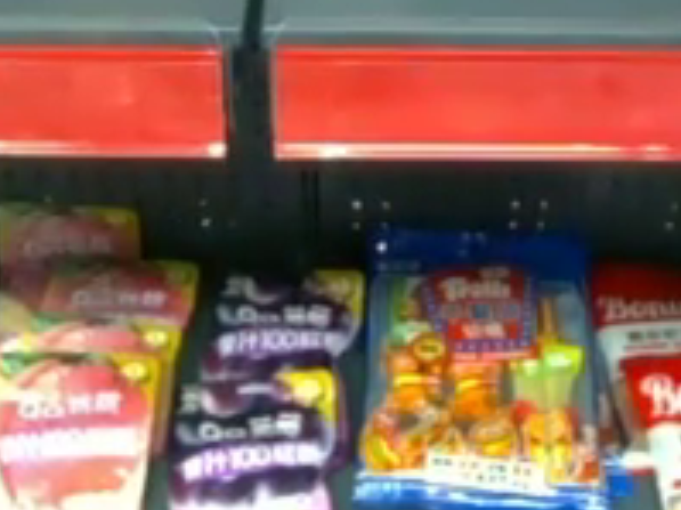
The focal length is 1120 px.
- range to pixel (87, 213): 86.8 centimetres
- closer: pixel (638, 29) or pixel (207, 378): pixel (638, 29)
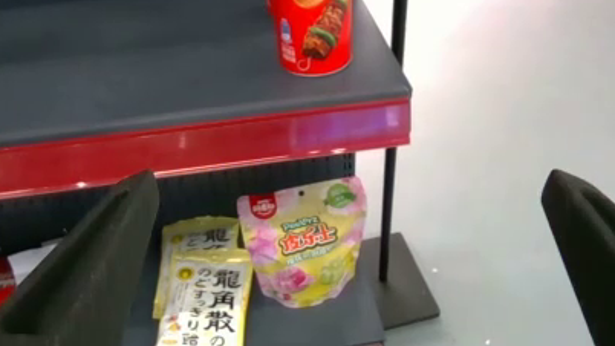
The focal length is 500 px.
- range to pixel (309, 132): 43.1 centimetres
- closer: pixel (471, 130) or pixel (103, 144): pixel (103, 144)
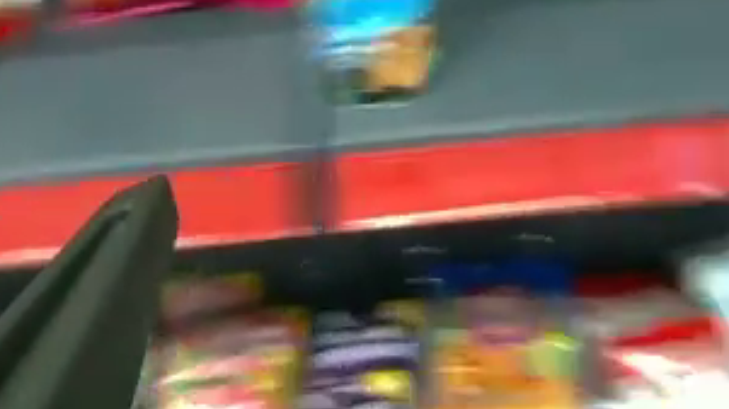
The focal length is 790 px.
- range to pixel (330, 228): 42.6 centimetres
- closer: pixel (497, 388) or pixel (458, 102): pixel (458, 102)
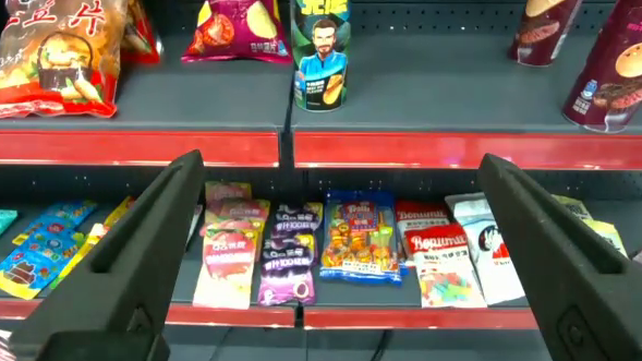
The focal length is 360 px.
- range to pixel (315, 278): 71.7 centimetres
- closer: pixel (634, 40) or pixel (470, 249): pixel (634, 40)
